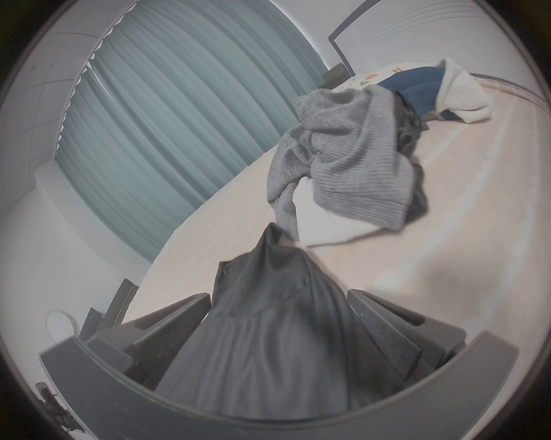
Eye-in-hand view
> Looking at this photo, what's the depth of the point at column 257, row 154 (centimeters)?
Roughly 127.0 cm from the viewpoint.
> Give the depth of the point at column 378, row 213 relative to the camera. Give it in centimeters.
I'd say 10.3 cm.
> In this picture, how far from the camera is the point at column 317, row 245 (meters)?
About 0.176 m from the camera.
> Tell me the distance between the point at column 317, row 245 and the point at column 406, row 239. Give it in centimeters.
Around 9.8 cm, point to point.
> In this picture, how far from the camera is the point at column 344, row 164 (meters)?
The point at column 344, row 164 sits about 0.111 m away.
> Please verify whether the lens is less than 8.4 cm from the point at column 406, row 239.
no
